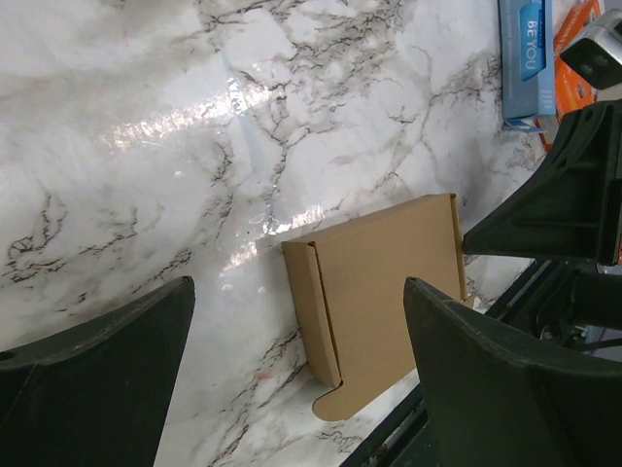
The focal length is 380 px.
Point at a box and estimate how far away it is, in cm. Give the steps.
Location: (528, 78)
Endpoints: (503, 66), (553, 65)
Span in pixels = sqrt((553 - 503)^2 + (66 - 65)^2) = 50 px
Actual span ≈ 4.6 cm
Distance from the camera = focal length * actual span / span in pixels = 380 * 4.6 / 50 = 35.0 cm
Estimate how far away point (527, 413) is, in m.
0.063
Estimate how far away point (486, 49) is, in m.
0.336
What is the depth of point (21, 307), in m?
0.145
